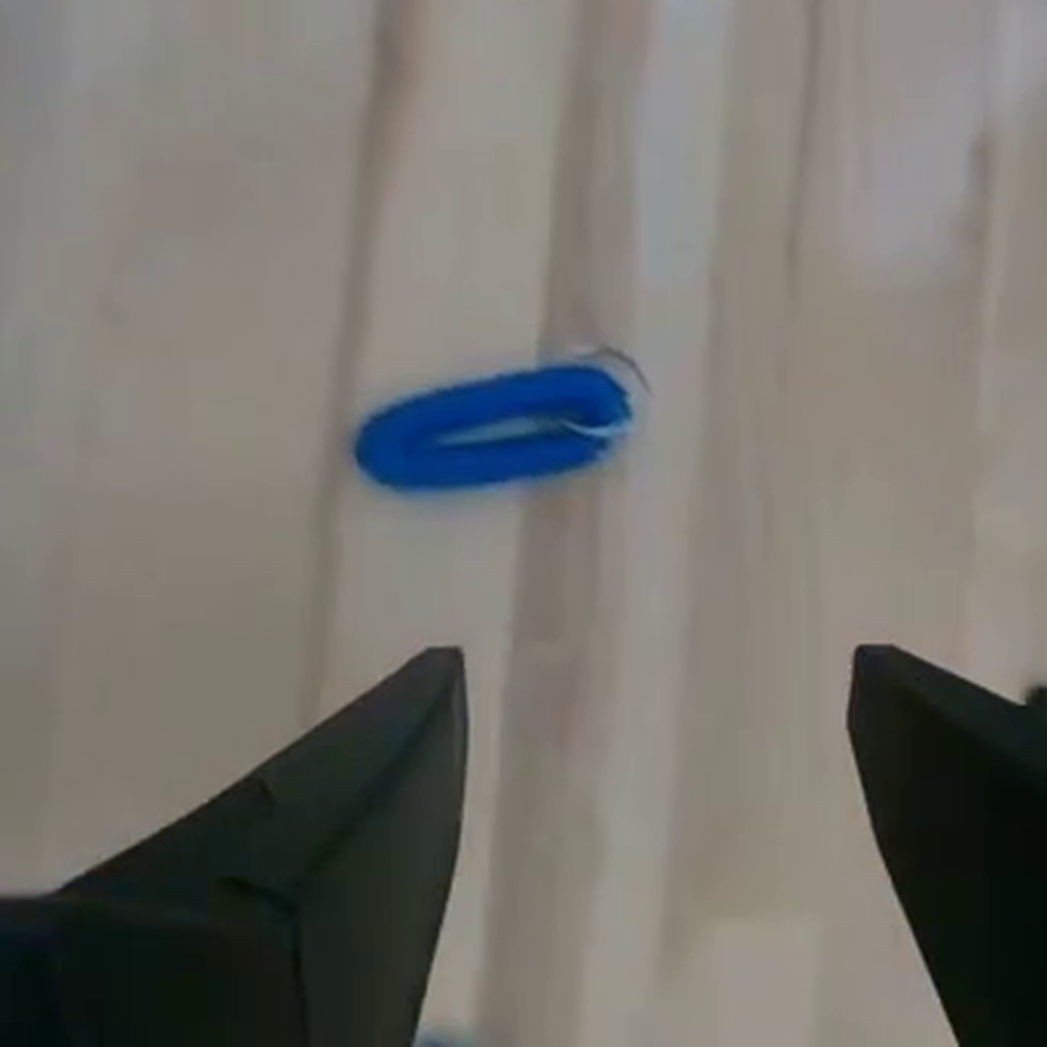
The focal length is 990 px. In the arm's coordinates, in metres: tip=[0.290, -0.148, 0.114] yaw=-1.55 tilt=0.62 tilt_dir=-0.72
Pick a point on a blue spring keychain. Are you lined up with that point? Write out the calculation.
Blue spring keychain: at (486, 431)
Spot straight below the gripper: (370, 642)
Error right in the picture ~ 0.024 m
Error up in the picture ~ 0.047 m
Picture right, in the arm's axes = (cos(yaw), sin(yaw)) = (cos(-1.55), sin(-1.55)) = (0.021, -1.000)
Picture up, in the arm's axes = (-sin(yaw), cos(yaw)) = (1.000, 0.021)
Move = error right * picture right + error up * picture up = 0.024 * (0.021, -1.000) + 0.047 * (1.000, 0.021) = (0.048, -0.023) m
New position = tip + move = (0.290, -0.148) + (0.048, -0.023) = (0.338, -0.171) m
Distance to move = sqrt(0.048**2 + (-0.023)**2) = 0.053 m
Lined up (within 0.02 m)? 0.053 >= 0.02, so no
